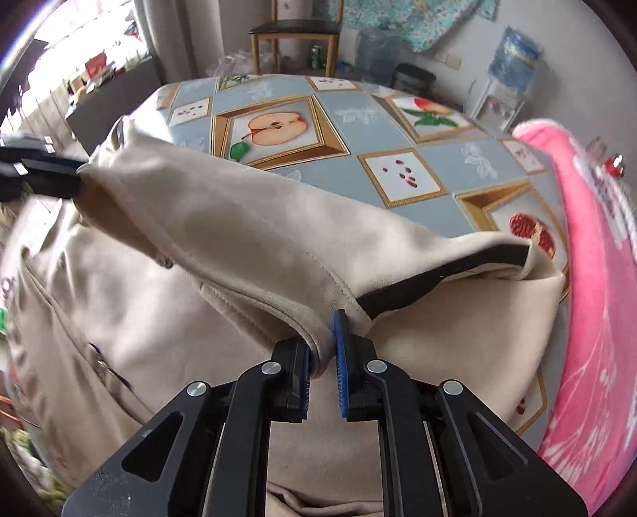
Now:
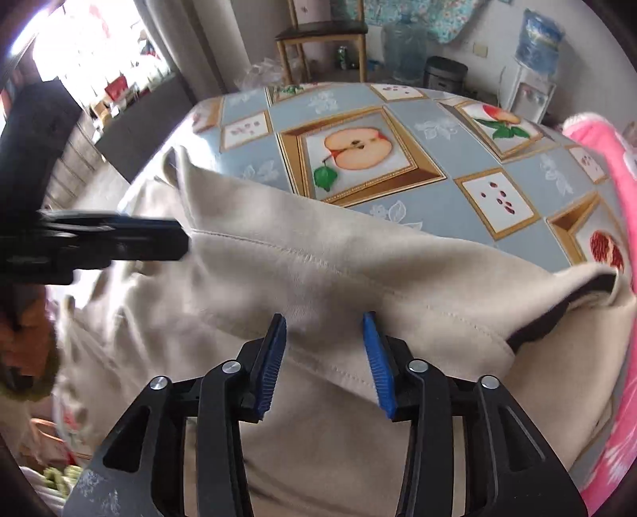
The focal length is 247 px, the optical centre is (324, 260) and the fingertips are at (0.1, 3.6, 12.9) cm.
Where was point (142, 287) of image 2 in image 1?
[80, 234]
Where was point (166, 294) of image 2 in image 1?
[96, 239]
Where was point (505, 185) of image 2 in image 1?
[412, 163]
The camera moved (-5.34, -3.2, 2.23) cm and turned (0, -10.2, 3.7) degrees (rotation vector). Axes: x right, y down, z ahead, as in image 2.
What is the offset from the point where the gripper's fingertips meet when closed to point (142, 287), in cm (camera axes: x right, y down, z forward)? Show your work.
In image 1: (80, 234)
Lens distortion: too large to triangulate
Depth by eye ≈ 15.7 cm
Right of the camera ≈ -14.6 cm
Down from the camera ≈ 2.1 cm
From the fingertips = (right, down, depth) − fingertips = (-14.6, 2.1, 15.7) − (0.1, 3.6, 12.9) = (-14.7, -1.5, 2.8) cm
Between the fingers? no
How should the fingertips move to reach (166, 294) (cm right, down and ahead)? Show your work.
In image 1: (96, 239)
Lens distortion: too large to triangulate
Depth by eye ≈ 15.8 cm
Right of the camera ≈ -12.0 cm
Down from the camera ≈ 2.6 cm
From the fingertips = (right, down, depth) − fingertips = (-12.0, 2.6, 15.8) − (0.1, 3.6, 12.9) = (-12.1, -1.0, 2.9) cm
Between the fingers? no
